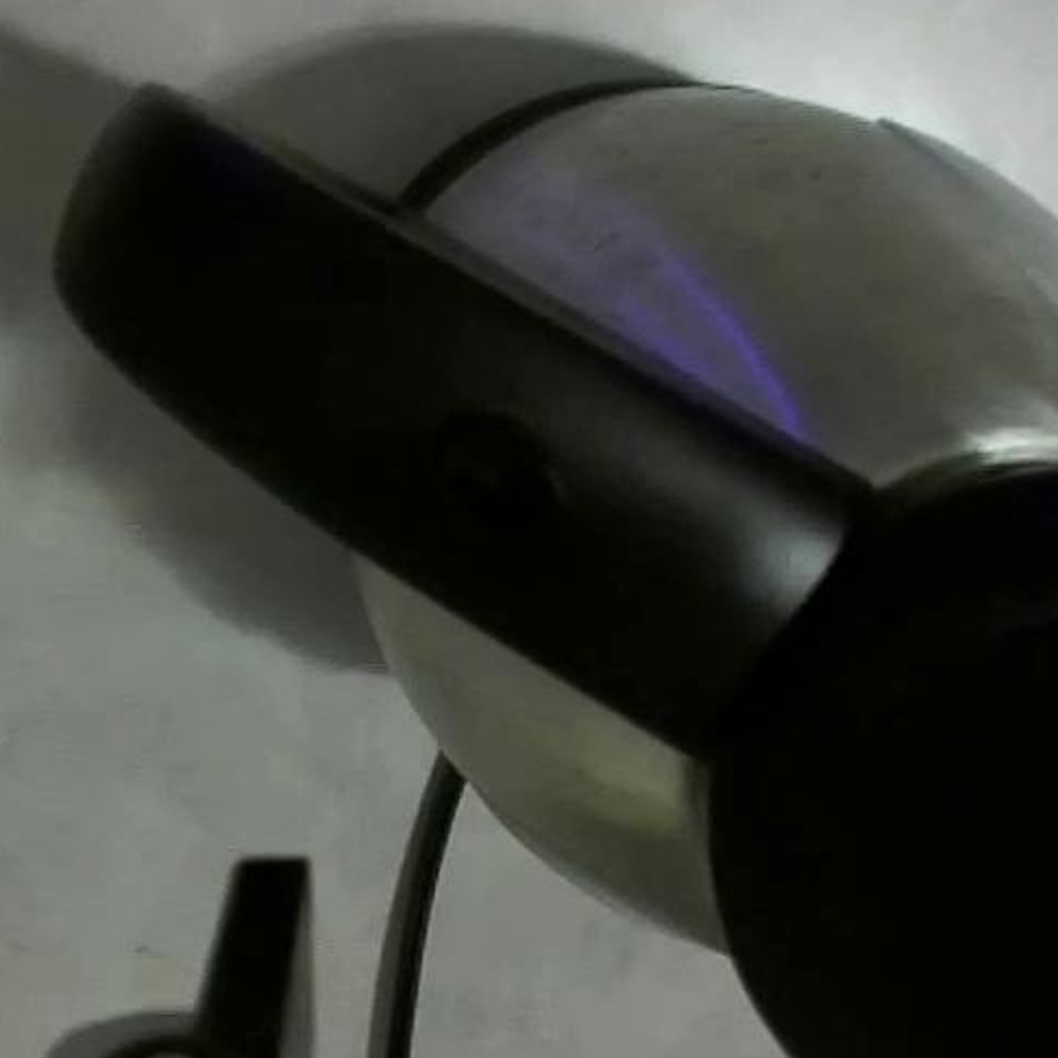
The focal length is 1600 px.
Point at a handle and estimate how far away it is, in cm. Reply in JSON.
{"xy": [567, 493], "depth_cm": 19.6}
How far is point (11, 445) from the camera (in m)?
0.408
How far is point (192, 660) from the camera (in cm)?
43.8
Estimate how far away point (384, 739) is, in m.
0.455
